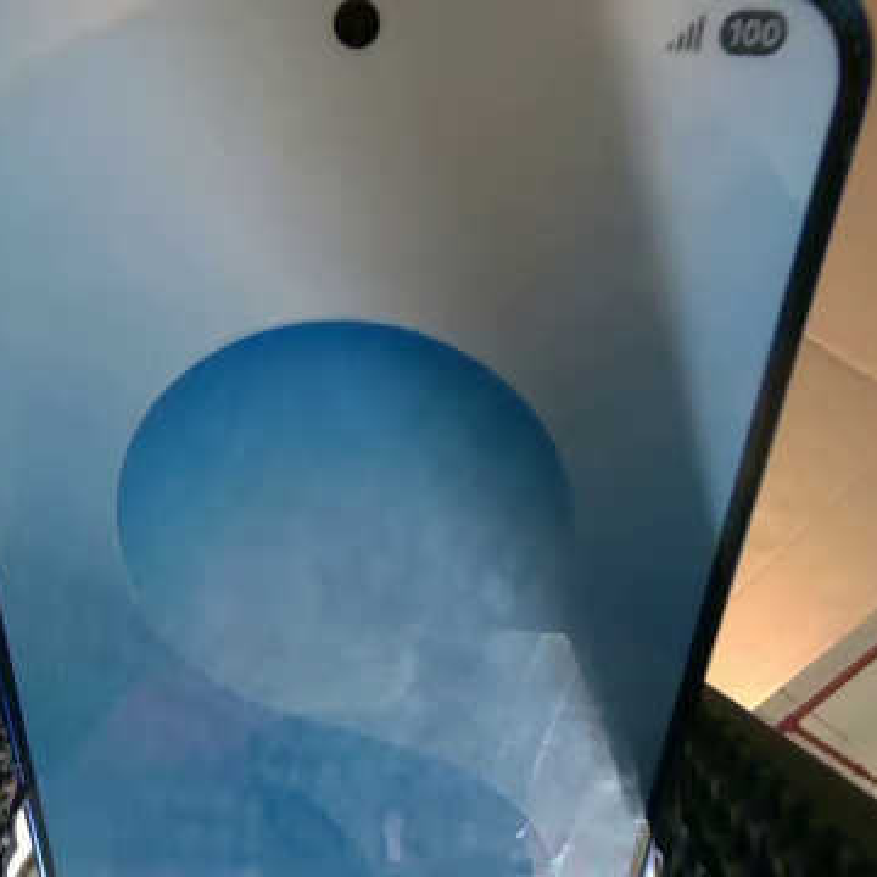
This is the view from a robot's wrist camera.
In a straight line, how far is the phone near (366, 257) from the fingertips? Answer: roughly 56 mm
